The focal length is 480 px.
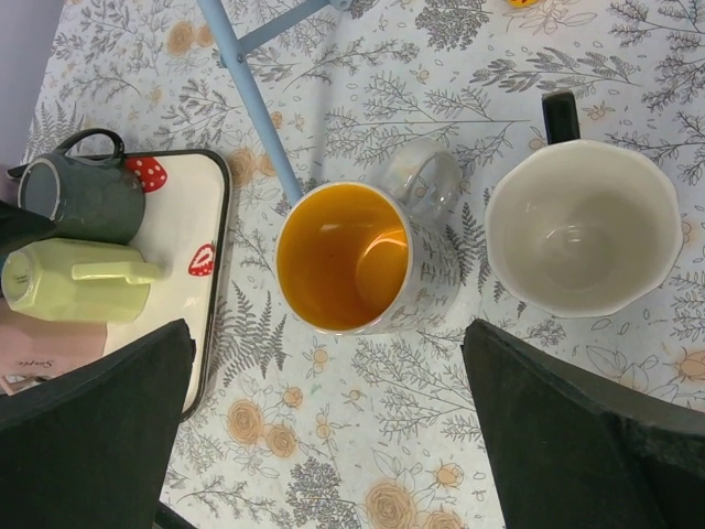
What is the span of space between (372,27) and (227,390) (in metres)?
0.348

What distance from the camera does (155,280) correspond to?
18.71 inches

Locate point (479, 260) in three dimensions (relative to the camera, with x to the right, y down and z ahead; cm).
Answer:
(9.2, -0.3, 35.2)

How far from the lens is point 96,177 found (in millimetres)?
454

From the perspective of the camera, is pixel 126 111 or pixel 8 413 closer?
pixel 8 413

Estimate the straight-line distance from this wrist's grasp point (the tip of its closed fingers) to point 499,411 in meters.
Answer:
0.056

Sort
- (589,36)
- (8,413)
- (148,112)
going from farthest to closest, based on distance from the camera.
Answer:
(148,112) > (589,36) > (8,413)

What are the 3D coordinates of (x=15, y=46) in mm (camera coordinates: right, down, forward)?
(-462, -299, 628)

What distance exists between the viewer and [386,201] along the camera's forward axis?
0.847 ft

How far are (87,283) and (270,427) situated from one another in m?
0.213

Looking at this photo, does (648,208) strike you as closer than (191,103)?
Yes

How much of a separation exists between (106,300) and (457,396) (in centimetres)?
33.4

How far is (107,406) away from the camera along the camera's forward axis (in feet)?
0.295

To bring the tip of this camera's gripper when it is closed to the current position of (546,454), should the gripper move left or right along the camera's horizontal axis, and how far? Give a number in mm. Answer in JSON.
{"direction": "right", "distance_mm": 46}

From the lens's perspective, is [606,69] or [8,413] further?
[606,69]

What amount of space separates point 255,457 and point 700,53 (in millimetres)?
442

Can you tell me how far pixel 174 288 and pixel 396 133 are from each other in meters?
0.263

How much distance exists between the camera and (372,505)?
1.195ft

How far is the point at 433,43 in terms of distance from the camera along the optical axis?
387 mm

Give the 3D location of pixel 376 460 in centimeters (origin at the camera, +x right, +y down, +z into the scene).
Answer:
(1.8, 15.1, 36.7)

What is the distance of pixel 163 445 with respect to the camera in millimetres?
120

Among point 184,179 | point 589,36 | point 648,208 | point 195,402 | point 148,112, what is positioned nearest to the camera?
point 648,208

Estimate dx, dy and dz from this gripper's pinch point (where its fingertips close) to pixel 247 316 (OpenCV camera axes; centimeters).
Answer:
(-8.9, 2.8, 28.4)

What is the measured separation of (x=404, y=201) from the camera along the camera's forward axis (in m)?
0.270

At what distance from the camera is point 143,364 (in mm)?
108

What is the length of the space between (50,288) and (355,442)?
0.293m

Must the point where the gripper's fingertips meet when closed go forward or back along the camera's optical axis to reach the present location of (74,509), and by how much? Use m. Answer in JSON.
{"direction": "back", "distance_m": 0.071}
